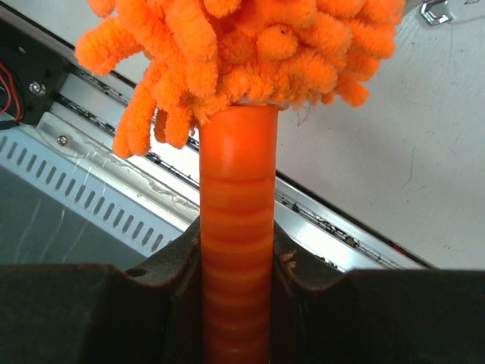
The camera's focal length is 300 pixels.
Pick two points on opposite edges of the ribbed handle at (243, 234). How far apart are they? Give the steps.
Physical span: about 2.2 cm
Opposite edges: (202, 233), (272, 236)
Apparent span = sqrt((272 - 202)^2 + (236 - 233)^2) = 70 px
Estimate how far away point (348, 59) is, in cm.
8.1
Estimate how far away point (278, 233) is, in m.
0.11
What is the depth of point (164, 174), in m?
0.27
